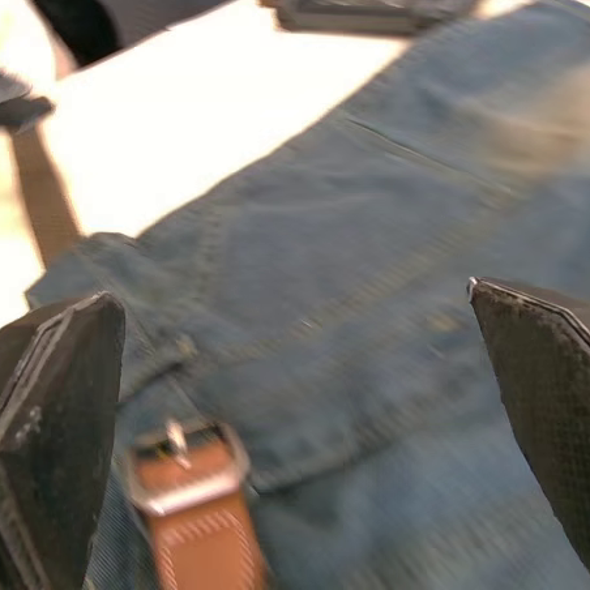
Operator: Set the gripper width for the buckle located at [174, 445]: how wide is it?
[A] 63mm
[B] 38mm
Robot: [B] 38mm
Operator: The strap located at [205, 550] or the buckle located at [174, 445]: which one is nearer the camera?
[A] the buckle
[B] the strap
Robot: [B] the strap
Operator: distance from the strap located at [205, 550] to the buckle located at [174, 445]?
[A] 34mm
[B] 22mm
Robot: [A] 34mm
